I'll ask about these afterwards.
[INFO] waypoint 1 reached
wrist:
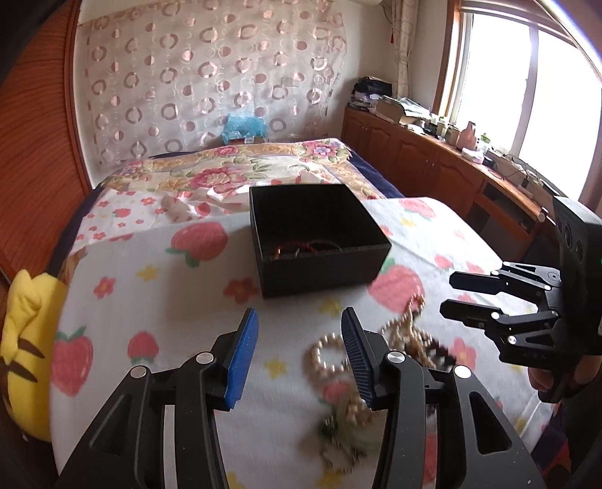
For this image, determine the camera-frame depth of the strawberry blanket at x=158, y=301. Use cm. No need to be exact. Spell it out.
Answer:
Twenty centimetres
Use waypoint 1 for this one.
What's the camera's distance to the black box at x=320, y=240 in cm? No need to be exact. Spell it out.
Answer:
Twenty-eight centimetres
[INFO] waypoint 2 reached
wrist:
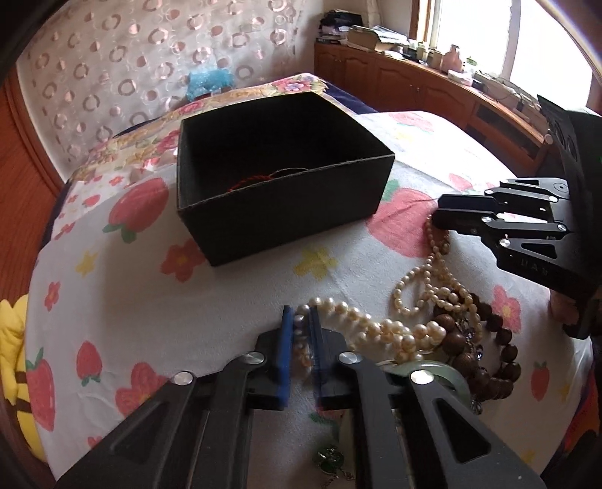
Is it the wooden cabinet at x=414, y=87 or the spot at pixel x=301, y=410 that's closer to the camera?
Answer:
The spot at pixel x=301, y=410
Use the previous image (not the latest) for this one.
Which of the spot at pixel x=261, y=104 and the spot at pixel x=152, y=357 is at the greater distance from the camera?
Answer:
The spot at pixel x=261, y=104
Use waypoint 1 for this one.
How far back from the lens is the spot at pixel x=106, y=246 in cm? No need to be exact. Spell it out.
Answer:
Twenty-five centimetres
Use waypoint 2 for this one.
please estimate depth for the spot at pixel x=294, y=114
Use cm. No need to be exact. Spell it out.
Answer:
Nineteen centimetres
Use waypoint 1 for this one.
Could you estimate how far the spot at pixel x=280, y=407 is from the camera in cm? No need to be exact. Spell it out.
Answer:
Fifteen centimetres
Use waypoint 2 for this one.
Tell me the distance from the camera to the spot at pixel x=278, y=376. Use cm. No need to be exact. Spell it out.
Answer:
Seven centimetres
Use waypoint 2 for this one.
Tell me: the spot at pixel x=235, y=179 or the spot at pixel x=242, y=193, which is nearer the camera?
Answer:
The spot at pixel x=242, y=193
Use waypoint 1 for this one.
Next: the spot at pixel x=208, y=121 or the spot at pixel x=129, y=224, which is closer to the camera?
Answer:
The spot at pixel x=129, y=224
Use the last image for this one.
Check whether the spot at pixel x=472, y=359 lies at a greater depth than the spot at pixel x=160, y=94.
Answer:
Nope
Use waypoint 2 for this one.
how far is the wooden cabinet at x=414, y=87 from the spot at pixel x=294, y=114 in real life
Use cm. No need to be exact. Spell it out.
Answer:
One hundred thirty-seven centimetres
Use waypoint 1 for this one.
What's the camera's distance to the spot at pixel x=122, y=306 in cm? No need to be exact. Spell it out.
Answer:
Nineteen centimetres
